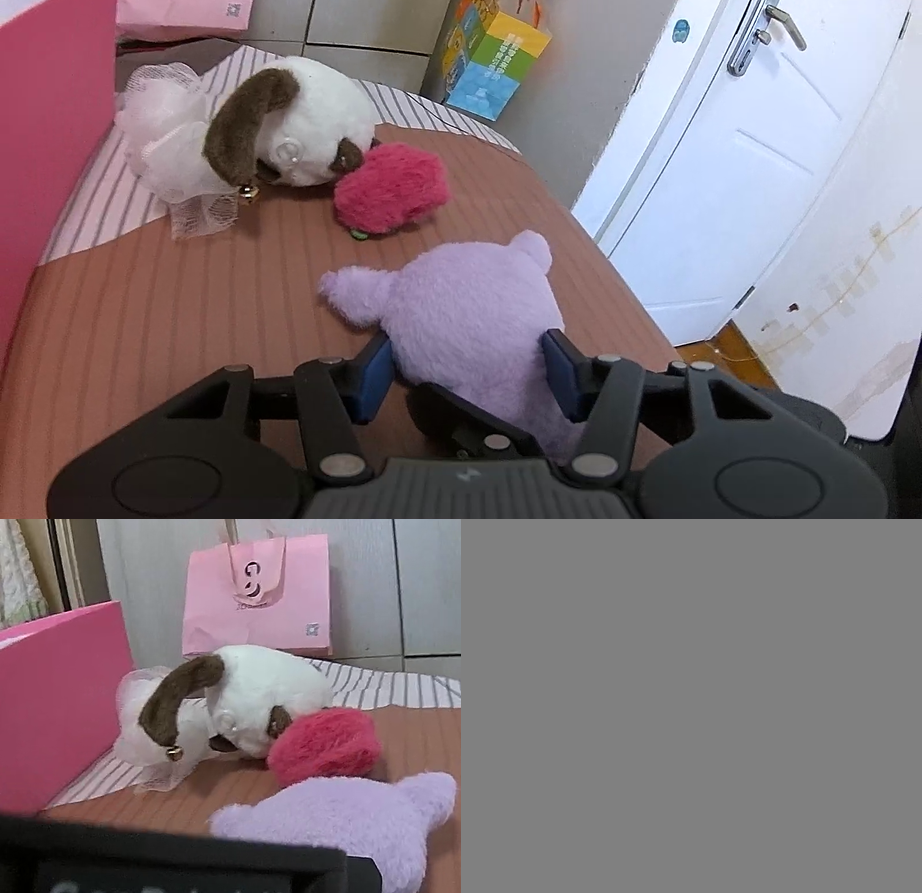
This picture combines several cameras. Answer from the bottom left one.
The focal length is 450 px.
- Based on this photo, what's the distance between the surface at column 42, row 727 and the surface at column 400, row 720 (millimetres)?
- 250 millimetres.
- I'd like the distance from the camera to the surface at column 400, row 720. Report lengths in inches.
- 12.3 inches.
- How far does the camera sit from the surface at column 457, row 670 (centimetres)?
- 99.0 centimetres.
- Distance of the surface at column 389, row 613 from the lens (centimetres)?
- 98.8 centimetres.
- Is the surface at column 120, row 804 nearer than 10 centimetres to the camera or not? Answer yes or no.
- No.
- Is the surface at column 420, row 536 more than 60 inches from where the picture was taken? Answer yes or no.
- No.
